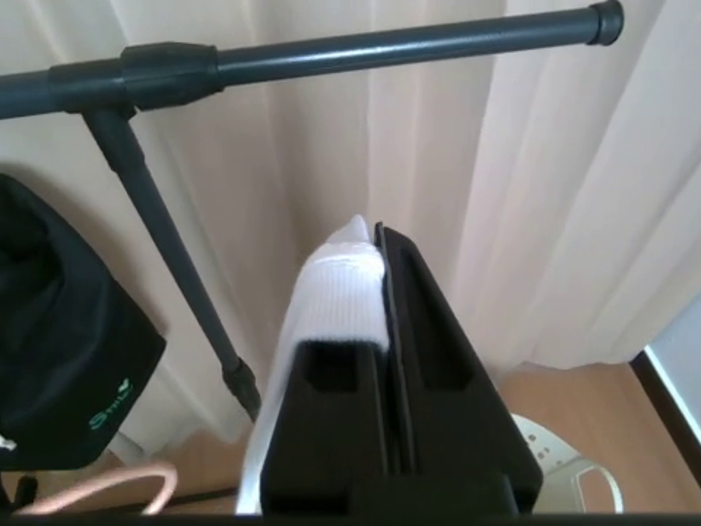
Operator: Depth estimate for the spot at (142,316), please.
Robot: It's roughly 743 mm from the lens.
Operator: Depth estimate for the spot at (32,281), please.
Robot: It's roughly 544 mm from the lens.
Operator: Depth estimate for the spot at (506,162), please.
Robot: It's roughly 689 mm from the lens.
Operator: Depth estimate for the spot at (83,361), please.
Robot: It's roughly 610 mm from the lens.
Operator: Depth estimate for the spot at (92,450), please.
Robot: It's roughly 727 mm from the lens.
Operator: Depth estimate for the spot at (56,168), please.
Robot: It's roughly 586 mm from the lens.
